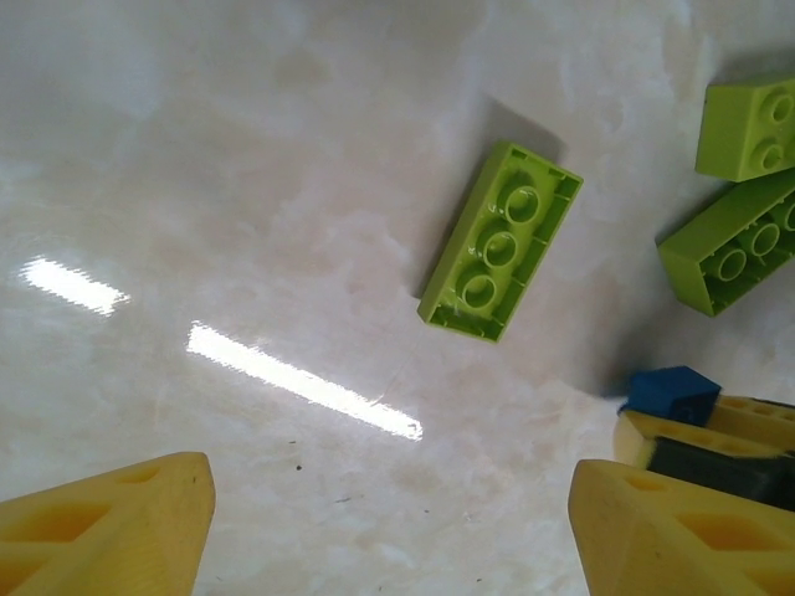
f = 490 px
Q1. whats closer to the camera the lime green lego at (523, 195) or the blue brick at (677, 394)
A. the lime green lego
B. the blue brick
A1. A.

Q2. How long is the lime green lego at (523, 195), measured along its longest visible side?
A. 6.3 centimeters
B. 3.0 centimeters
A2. A.

